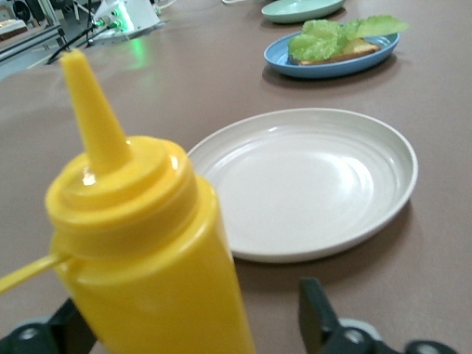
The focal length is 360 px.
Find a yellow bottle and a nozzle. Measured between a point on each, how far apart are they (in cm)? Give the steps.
Yellow bottle: pixel (149, 276), depth: about 7.9 cm
Nozzle: pixel (103, 138), depth: about 8.2 cm
Offset in the image plane: about 3.2 cm
Depth offset = 8.2 - 7.9 = 0.3 cm
Total distance = sqrt(offset in the image plane^2 + depth offset^2) = sqrt(3.2^2 + 0.3^2) = 3.2 cm
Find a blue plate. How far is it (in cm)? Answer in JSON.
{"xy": [277, 52], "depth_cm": 58.2}
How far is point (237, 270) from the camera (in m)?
0.25
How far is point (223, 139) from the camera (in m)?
0.37
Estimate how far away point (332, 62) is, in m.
0.50
